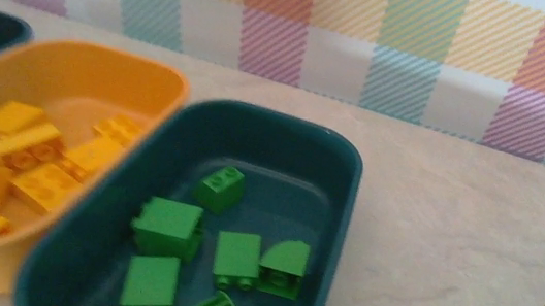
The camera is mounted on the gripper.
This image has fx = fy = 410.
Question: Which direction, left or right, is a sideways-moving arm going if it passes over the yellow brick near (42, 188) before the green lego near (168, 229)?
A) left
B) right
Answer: B

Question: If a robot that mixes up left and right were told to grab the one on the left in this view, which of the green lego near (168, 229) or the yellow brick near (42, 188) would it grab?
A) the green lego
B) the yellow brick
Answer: A

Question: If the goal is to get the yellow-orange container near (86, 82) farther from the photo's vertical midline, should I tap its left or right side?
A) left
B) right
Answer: B

